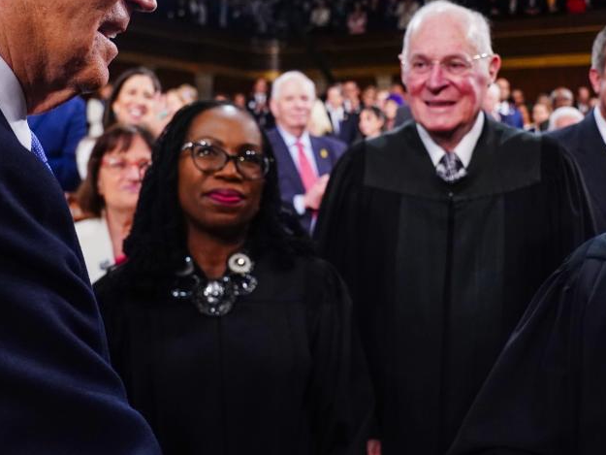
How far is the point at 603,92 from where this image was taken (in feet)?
13.4

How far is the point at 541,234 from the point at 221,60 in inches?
574

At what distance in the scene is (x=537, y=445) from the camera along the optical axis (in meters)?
1.91

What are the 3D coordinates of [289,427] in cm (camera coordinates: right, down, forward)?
(-4, 59, 263)

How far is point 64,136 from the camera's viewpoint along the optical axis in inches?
185

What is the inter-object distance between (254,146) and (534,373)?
4.05 ft

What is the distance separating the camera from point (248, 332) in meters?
2.63

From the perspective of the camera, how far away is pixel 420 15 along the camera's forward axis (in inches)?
139

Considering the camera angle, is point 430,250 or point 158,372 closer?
point 158,372

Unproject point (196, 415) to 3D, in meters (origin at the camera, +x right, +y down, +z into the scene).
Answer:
(-0.31, 0.54, 2.58)

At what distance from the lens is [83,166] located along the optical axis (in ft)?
16.0

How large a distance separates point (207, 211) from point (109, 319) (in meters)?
0.44

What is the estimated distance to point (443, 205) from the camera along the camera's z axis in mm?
3429

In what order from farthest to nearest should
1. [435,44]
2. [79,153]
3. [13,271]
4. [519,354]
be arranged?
[79,153] → [435,44] → [519,354] → [13,271]

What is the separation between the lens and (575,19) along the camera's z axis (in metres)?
14.5

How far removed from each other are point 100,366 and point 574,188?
8.77ft

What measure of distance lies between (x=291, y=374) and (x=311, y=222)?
2854 mm

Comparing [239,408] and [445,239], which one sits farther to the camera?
[445,239]

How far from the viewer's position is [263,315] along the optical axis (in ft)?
8.77

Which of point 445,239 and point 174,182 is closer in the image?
point 174,182

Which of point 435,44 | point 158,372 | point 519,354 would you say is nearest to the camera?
point 519,354

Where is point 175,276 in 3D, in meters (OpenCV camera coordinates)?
(-0.39, 0.15, 2.71)

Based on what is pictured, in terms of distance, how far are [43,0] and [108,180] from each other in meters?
2.63
